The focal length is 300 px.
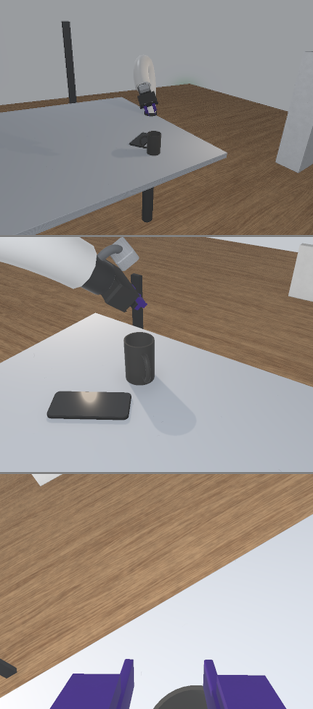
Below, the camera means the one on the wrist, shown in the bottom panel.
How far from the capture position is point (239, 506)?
1.822 metres

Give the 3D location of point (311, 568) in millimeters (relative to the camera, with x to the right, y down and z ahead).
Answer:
(173, -26, 330)

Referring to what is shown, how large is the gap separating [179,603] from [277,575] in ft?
0.385

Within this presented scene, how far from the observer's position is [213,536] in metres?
1.740

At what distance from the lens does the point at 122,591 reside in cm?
171.6

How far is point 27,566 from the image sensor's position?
7.117ft

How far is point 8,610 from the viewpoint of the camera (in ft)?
6.382

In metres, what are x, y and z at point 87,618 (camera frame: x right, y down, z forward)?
(-0.381, 0.149, 1.682)

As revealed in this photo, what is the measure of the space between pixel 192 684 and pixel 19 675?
1542 millimetres

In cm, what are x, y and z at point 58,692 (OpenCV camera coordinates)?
(-11.1, 11.4, 34.3)

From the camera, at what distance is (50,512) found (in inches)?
99.21

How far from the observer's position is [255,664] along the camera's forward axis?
11.29 inches

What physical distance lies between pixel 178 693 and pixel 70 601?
1699 mm

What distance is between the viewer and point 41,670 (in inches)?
61.66

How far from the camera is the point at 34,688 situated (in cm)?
35.7
